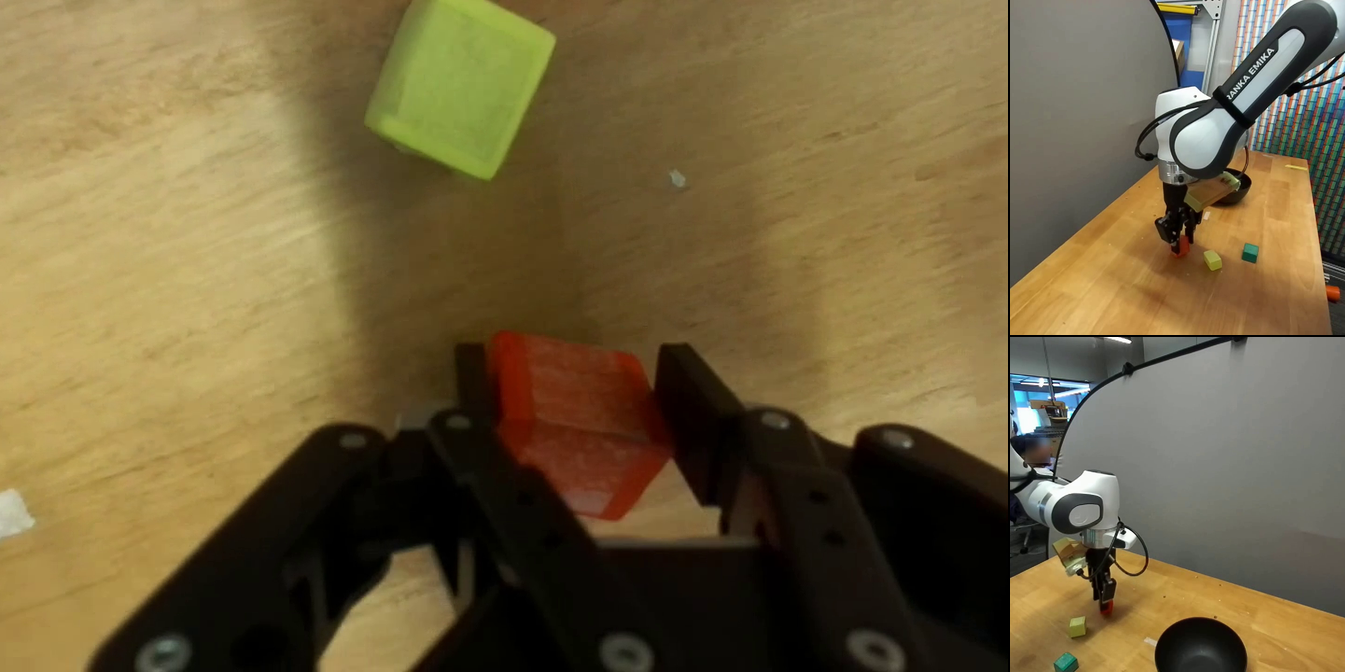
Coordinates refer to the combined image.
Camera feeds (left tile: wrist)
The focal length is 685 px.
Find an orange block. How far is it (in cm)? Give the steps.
Location: (588, 403)
Opposite edges: (497, 334), (652, 480)
Apparent span = √((652 - 497)² + (480 - 334)²) = 213 px
Real span ≈ 4.8 cm
Depth = focal length × real span / apparent span = 685 × 4.8 / 213 = 15.4 cm
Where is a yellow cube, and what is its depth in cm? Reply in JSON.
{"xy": [468, 89], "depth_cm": 14.0}
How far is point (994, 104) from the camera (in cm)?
17.3
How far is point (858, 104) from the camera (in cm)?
17.2
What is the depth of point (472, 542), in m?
0.099
